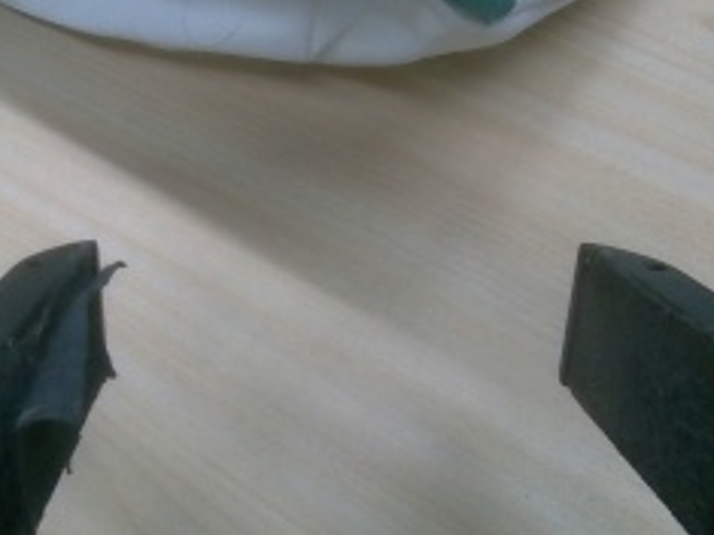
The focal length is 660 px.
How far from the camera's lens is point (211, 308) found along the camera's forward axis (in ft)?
0.485

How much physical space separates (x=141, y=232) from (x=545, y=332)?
0.095 m

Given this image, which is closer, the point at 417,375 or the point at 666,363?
the point at 666,363

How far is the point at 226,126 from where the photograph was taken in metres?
0.168

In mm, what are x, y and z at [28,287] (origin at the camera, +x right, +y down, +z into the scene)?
(-40, 2, 76)

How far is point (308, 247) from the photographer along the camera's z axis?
156mm

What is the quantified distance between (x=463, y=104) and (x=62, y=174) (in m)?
0.106

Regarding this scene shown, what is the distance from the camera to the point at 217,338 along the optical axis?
5.72 inches

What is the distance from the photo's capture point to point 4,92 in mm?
165

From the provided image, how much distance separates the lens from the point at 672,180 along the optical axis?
17.4 cm

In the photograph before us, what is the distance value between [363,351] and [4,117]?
0.363ft

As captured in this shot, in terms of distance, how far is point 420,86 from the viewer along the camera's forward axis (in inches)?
7.13

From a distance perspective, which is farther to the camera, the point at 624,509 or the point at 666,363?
the point at 624,509

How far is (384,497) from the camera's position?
0.136m

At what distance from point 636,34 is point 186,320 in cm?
15.0

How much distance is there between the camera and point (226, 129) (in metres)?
0.167

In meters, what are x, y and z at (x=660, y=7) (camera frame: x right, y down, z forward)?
(0.088, -0.076, 0.202)

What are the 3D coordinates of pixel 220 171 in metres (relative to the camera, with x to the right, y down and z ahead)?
(-0.034, -0.024, 0.161)

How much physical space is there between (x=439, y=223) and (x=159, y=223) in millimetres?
67

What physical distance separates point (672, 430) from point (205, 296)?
0.320 feet
